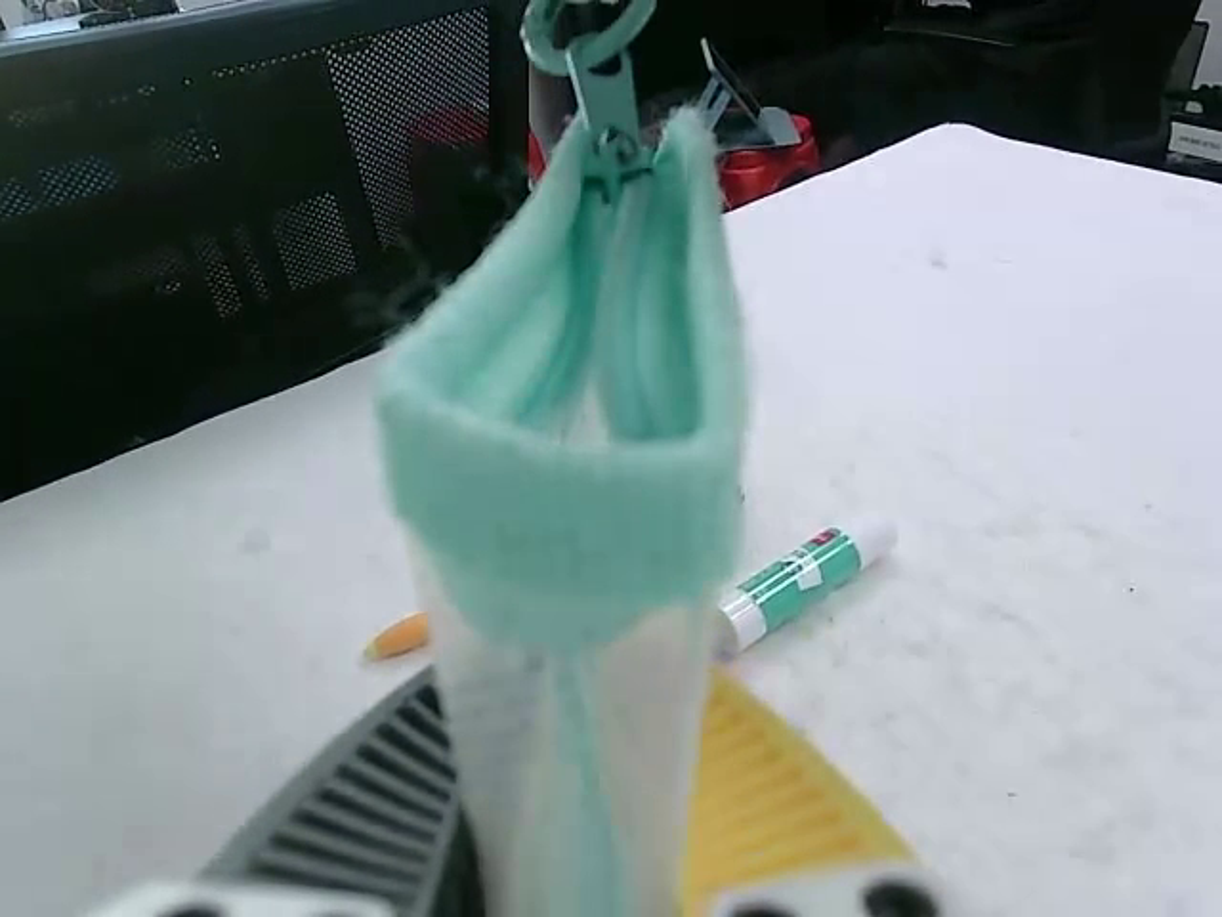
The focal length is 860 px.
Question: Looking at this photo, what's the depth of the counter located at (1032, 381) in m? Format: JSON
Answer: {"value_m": 0.408}

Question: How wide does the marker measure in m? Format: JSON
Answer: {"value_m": 0.019}

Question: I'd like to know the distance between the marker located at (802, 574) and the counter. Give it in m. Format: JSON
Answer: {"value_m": 0.180}

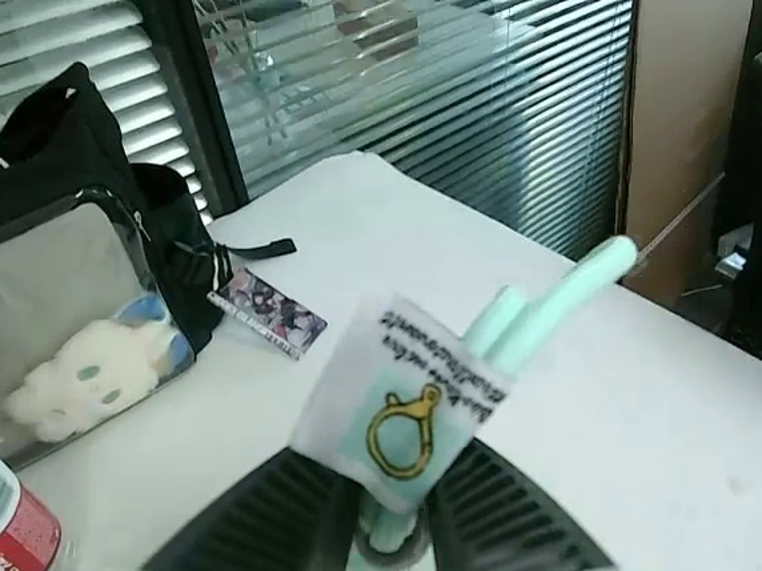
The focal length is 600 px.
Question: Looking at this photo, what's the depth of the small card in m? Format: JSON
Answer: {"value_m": 0.544}

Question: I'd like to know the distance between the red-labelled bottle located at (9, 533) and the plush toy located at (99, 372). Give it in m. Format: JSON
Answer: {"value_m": 0.134}

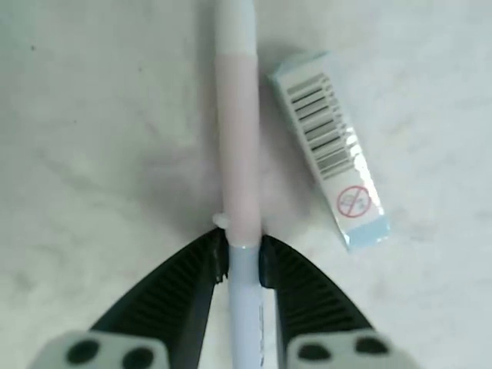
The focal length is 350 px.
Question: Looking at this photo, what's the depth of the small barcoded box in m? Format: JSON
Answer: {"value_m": 0.098}

